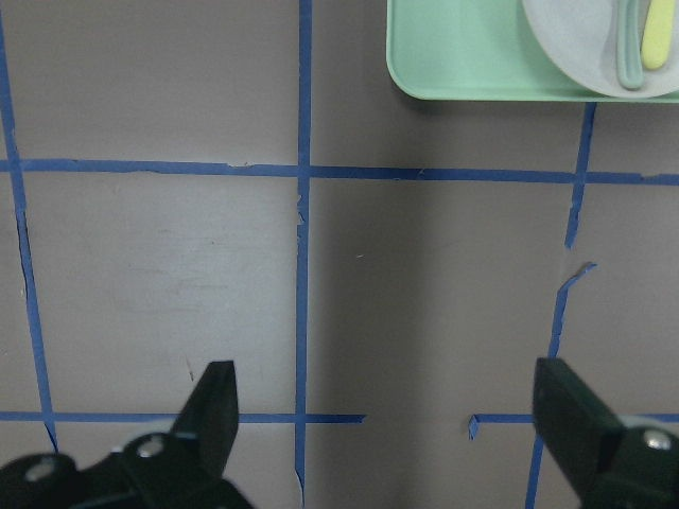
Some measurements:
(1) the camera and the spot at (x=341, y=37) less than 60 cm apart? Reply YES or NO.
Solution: YES.
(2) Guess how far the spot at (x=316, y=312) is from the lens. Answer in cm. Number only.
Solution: 44.8
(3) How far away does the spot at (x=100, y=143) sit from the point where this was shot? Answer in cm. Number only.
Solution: 40.3
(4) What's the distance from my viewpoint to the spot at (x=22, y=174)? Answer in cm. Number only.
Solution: 40.7
